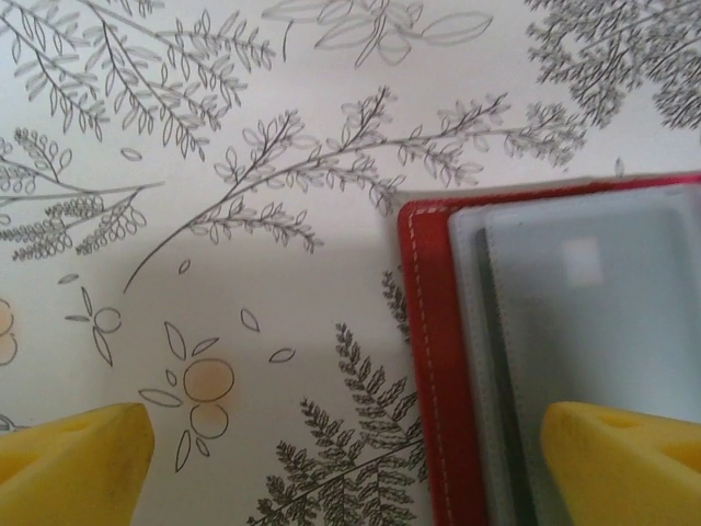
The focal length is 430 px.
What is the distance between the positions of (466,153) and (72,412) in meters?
0.12

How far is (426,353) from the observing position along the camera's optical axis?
107mm

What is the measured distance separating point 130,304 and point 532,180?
11.2 cm

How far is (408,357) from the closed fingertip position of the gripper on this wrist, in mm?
23

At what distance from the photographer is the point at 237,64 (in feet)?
0.38

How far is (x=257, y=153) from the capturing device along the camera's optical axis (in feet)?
0.38

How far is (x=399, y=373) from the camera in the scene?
0.360 ft

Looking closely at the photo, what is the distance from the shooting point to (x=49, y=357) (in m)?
0.11

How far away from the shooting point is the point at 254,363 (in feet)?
0.36

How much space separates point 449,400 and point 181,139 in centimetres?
9.8

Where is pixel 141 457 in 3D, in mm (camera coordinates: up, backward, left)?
(-42, -91, 46)

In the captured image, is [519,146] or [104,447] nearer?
[104,447]

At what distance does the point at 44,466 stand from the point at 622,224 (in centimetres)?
13.2

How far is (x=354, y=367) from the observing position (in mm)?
109

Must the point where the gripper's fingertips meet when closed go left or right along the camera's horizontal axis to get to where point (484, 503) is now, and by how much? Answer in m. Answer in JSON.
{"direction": "right", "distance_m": 0.030}

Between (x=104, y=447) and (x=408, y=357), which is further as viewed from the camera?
(x=408, y=357)

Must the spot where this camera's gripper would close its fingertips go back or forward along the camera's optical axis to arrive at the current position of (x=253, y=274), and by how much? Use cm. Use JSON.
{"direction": "forward", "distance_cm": 1.8}

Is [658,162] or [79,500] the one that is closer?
[79,500]

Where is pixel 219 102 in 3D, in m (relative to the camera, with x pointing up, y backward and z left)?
(0.044, -0.116, 0.037)

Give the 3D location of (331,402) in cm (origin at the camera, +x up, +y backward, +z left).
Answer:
(-3.5, -10.8, 0.6)

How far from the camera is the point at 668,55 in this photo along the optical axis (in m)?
0.12

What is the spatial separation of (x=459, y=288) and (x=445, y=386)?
2.4 cm

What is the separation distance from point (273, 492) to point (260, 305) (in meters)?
0.05

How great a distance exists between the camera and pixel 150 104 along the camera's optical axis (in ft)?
0.38

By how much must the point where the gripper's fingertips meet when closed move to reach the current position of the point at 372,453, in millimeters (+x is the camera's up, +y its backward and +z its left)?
(-13, -14, -3)
